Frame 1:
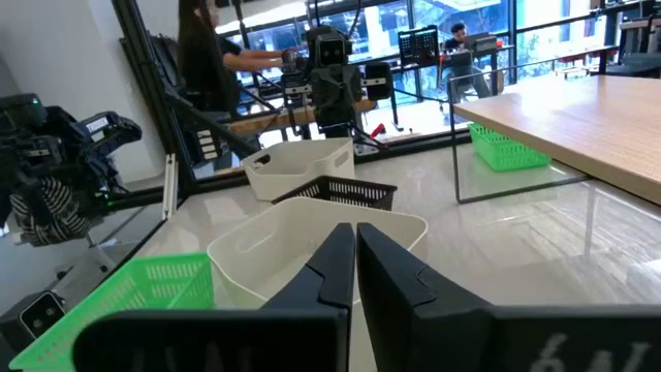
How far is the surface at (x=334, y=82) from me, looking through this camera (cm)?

Estimated at 55.4 cm.

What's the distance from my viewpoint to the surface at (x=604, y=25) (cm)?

About 273.6 cm from the camera.

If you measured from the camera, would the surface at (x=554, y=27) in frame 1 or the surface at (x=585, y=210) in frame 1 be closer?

The surface at (x=585, y=210) in frame 1 is closer.

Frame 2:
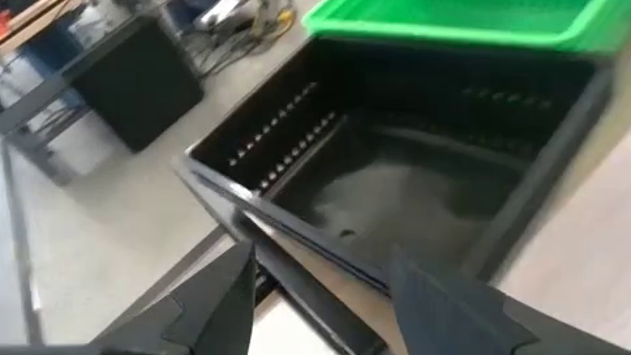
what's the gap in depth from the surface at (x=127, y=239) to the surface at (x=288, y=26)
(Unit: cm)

About 87.3 cm.

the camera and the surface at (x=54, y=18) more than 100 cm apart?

yes

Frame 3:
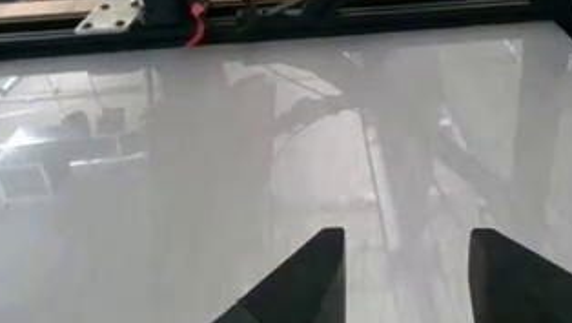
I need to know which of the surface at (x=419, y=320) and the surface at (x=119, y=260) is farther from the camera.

I'd go with the surface at (x=119, y=260).

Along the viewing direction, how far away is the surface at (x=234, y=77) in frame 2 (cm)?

277.1 cm from the camera.

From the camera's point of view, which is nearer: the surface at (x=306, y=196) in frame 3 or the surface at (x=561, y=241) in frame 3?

the surface at (x=561, y=241) in frame 3

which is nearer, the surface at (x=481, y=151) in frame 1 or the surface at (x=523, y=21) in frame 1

Looks like the surface at (x=481, y=151) in frame 1.

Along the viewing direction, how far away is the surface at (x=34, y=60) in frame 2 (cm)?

I'd estimate 242.5 cm.

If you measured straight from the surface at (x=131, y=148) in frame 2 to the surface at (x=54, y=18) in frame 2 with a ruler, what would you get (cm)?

85.0 cm or so.

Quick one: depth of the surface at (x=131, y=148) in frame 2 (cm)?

The camera is 254.3 cm from the surface at (x=131, y=148) in frame 2.

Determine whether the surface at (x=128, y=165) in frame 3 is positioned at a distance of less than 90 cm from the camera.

yes

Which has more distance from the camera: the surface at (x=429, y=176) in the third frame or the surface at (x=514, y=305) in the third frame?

The surface at (x=429, y=176) in the third frame is the farther one.

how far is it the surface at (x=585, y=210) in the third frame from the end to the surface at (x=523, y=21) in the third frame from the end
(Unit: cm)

It comes to 303.6 cm.

